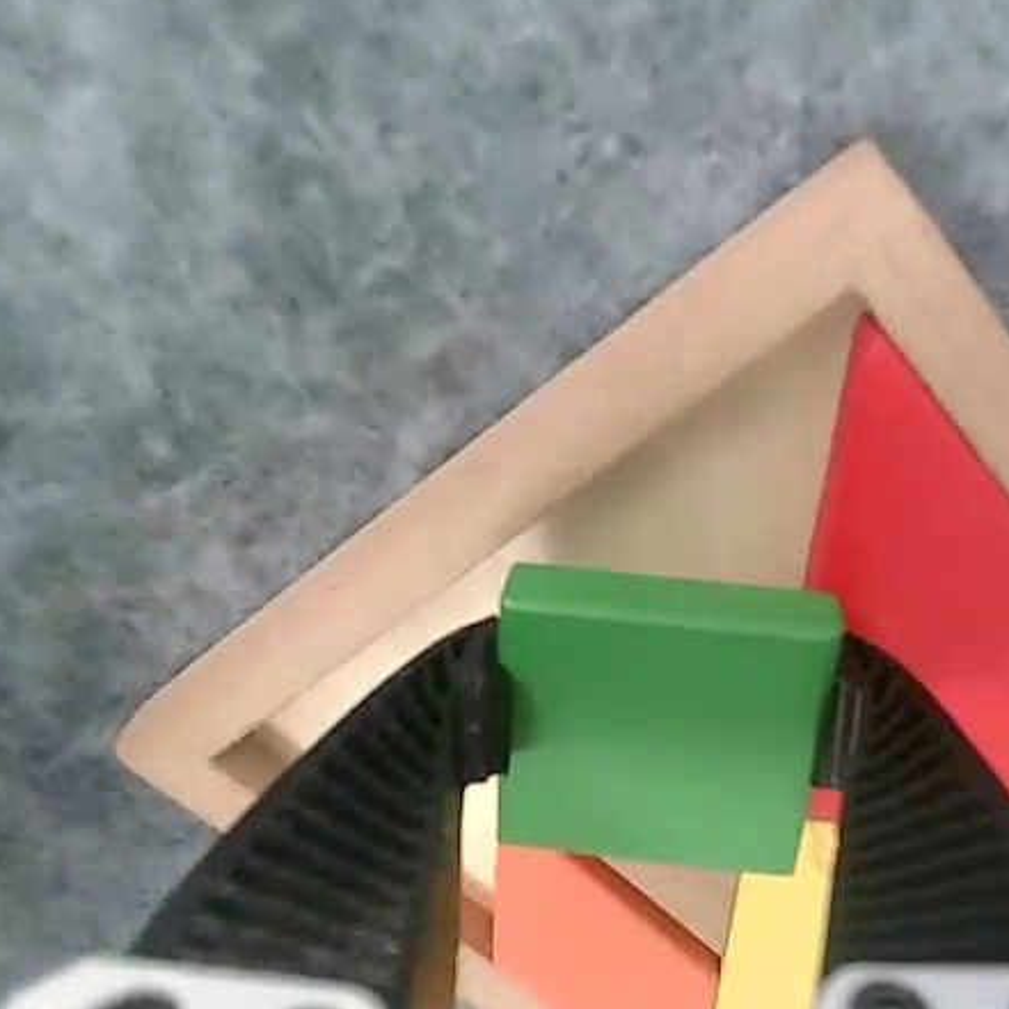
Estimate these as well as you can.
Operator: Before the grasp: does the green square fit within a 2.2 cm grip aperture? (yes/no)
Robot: No.
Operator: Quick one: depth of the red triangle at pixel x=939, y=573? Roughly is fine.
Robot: Around 12 cm.
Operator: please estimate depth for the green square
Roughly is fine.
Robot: Around 12 cm.
